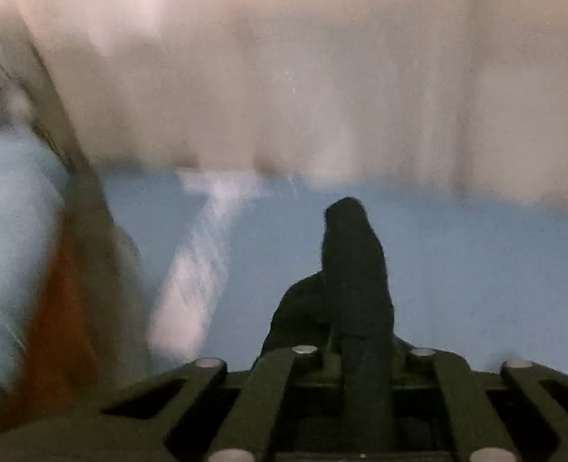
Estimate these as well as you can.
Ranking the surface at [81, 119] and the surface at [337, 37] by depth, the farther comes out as the surface at [81, 119].
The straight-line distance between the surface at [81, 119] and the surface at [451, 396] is 15.9 inches.
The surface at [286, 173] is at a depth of 15.0 inches.
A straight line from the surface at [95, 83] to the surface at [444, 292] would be 13.0 inches long.
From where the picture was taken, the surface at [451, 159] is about 13.3 inches away.
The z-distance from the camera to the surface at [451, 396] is 2.9 inches.
